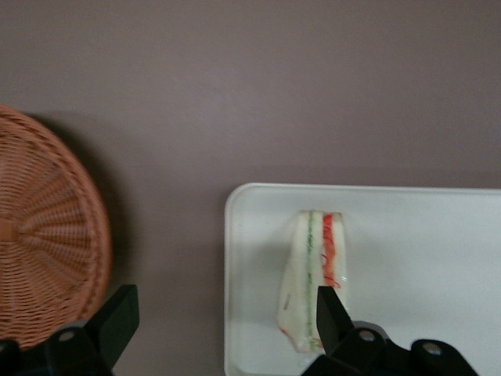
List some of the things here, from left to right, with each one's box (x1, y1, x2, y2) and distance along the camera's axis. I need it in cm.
1. brown wicker basket: [0, 106, 111, 349], 36.0 cm
2. white tray: [225, 184, 501, 376], 35.4 cm
3. wrapped sandwich: [277, 211, 347, 353], 31.7 cm

